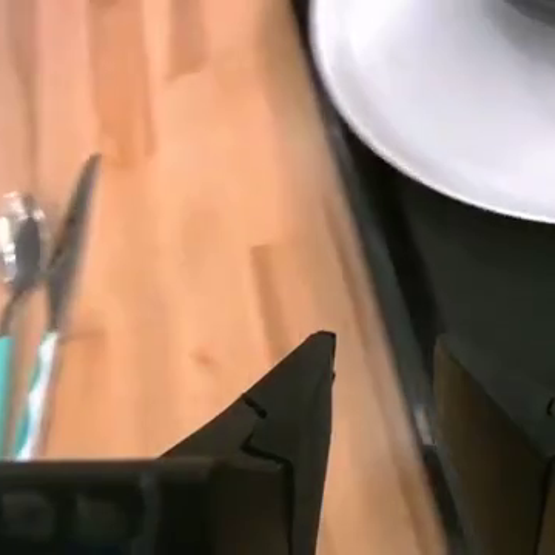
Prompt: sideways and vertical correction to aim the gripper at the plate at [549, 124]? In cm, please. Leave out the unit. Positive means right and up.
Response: (7.7, 4.2)

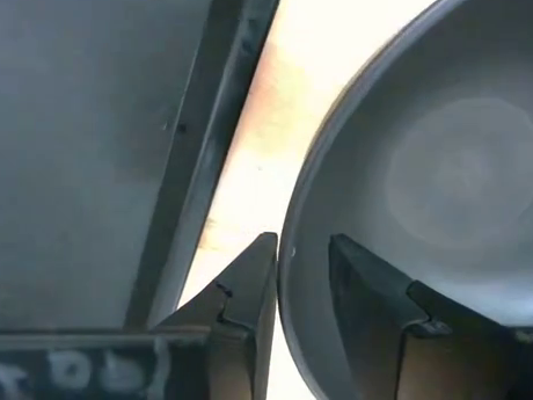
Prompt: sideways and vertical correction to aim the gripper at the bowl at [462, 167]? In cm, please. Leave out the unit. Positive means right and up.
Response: (6.0, 1.4)

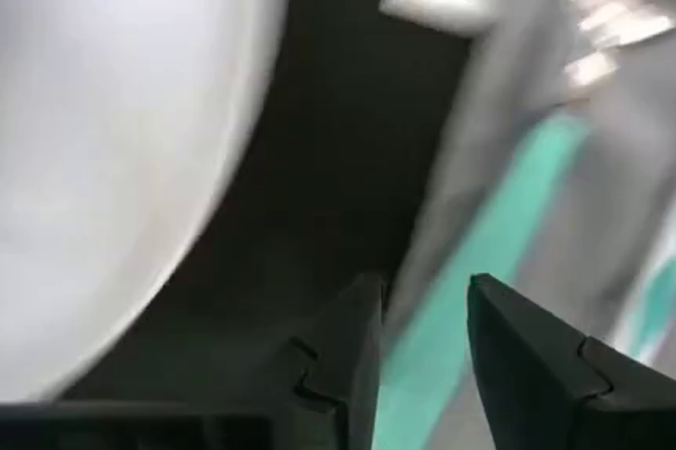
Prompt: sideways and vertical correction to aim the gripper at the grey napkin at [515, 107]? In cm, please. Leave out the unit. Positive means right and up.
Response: (2.5, 3.4)

